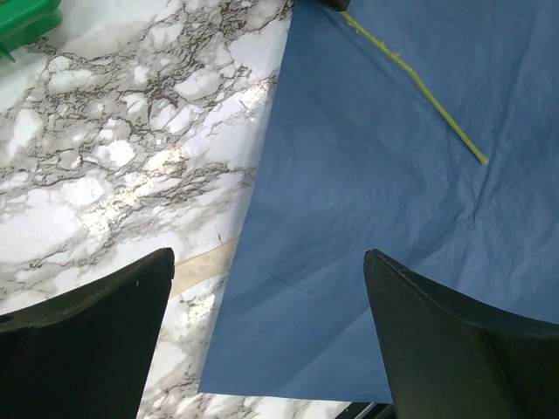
Prompt: What depth does the camera see the surface at column 425, row 101 at? (Unit: m) No need to be exact.
Response: ~0.36 m.

Prompt: Range to the surface at column 306, row 30? (Unit: m) No need to be exact.
Response: ~0.32 m.

Prompt: what depth is the surface at column 345, row 123 at
(Unit: m) No need to be exact.
Response: ~0.34 m.

Prompt: The surface at column 306, row 30 to the surface at column 425, row 101, how far? (Unit: m) No need to be exact.
Response: ~0.15 m.

Prompt: Which one is closer to the lens, the surface at column 208, row 35 or the surface at column 471, row 24, in this image?
Response: The surface at column 208, row 35.

